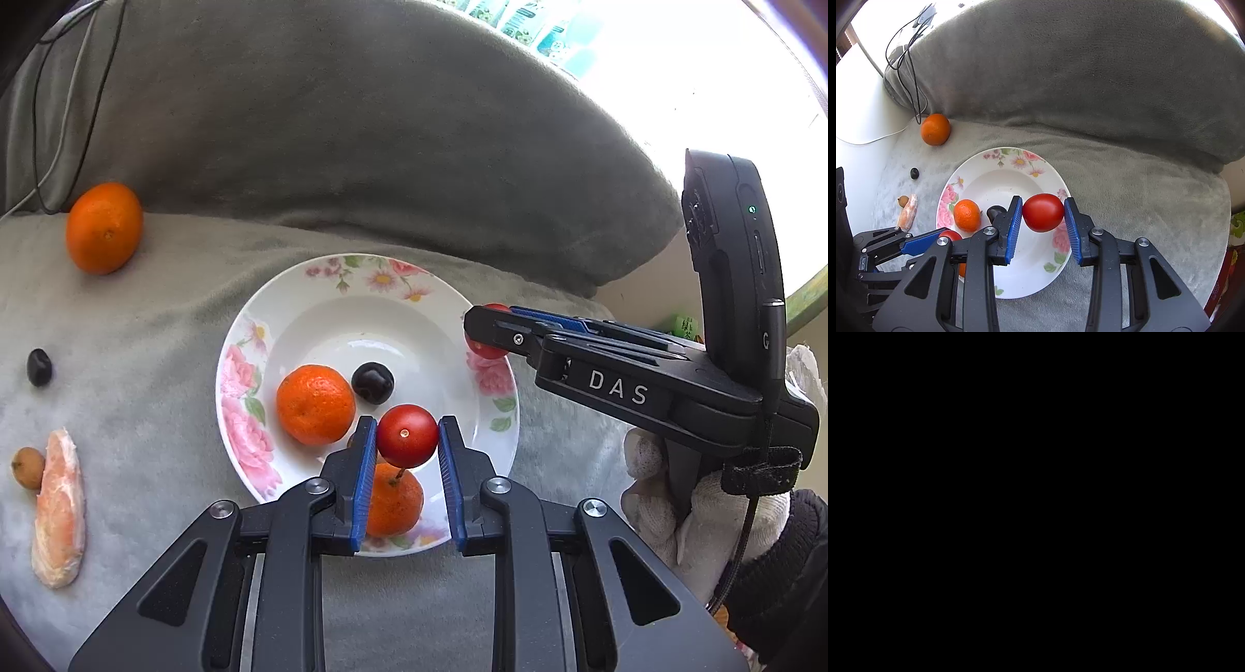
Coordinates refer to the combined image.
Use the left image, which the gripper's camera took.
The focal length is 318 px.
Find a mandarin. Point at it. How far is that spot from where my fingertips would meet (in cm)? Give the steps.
Where the fingertips would meet: at (407, 423), depth: about 13.1 cm
Mandarin: at (314, 405), depth: about 14.2 cm
Forward = object depth - fingertip depth = 14.2 - 13.1 = 1.1 cm
Right of the fingertips: about -4.3 cm
Down from the fingertips: about -0.5 cm
Straight-line distance = sqrt(forward^2 + right^2 + down^2) = sqrt(1.1^2 + (-4.3)^2 + (-0.5)^2) = 4.5 cm
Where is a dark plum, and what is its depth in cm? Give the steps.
Pixel: (373, 383)
Edge pixels: (353, 372), (392, 393)
Apparent span = sqrt((392 - 353)^2 + (393 - 372)^2) = 44 px
True span: about 2.5 cm
Distance from the camera = focal length * true span / apparent span = 318 * 2.5 / 44 = 18.1 cm
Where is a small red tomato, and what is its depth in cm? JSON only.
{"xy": [407, 436], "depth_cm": 10.7}
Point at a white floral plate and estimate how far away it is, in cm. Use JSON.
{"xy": [331, 289], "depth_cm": 19.4}
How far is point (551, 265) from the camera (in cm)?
33.0
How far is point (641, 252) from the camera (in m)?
0.30
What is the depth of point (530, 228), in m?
0.28
